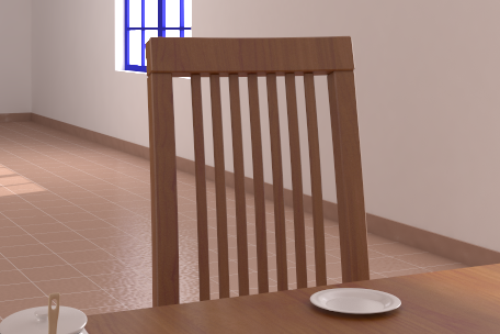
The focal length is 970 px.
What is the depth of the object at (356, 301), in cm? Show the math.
Opposite edges: (310, 301), (400, 301)
True size ≈ 10.8 cm
Size in the image = 400 - 310 = 90 px
Distance = focal length × true size / size in the image = 970 × 10.8 / 90 = 116.4 cm
